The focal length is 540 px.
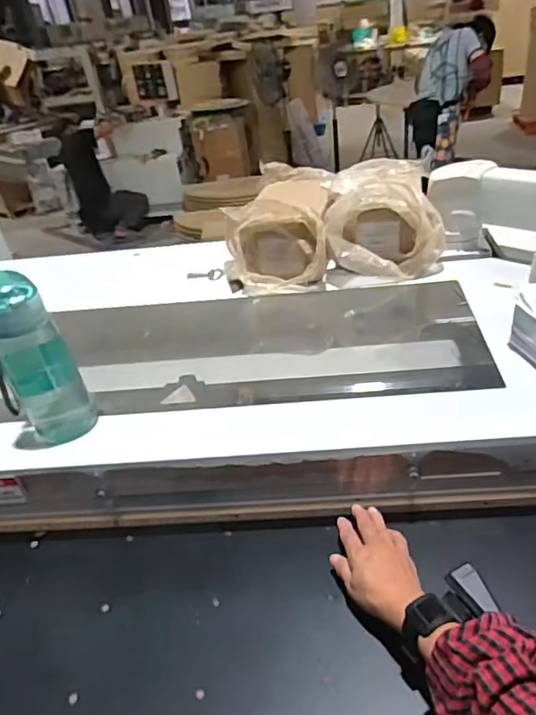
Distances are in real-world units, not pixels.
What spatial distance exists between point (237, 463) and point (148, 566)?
168mm

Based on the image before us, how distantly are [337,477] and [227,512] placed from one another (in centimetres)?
14.7

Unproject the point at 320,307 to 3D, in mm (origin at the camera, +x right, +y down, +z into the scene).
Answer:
(98, -84, 988)

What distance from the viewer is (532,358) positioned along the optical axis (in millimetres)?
682

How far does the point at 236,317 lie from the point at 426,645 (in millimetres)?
669

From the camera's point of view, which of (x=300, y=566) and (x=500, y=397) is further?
(x=500, y=397)

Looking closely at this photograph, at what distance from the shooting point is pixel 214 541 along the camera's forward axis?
25.77 inches

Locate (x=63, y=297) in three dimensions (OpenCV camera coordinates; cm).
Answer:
(-34.0, -9.2, 97.7)

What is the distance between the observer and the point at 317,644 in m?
0.510

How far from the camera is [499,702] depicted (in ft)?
1.123

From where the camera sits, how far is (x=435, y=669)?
39.4 cm

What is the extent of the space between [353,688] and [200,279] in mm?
777

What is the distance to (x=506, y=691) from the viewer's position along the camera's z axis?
34.4 cm

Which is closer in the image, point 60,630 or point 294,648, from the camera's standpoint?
point 294,648

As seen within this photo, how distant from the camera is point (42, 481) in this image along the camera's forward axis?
2.206ft

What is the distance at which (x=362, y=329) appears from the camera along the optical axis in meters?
1.059

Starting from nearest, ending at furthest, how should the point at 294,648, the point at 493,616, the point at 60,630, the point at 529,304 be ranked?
the point at 493,616 < the point at 294,648 < the point at 60,630 < the point at 529,304

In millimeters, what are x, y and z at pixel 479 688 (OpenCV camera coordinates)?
(155, 241, 348)

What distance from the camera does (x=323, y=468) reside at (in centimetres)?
61.7

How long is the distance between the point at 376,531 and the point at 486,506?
15.1 centimetres

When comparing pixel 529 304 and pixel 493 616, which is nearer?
pixel 493 616

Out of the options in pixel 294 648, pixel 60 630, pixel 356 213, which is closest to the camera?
pixel 294 648

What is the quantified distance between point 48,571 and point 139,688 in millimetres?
218
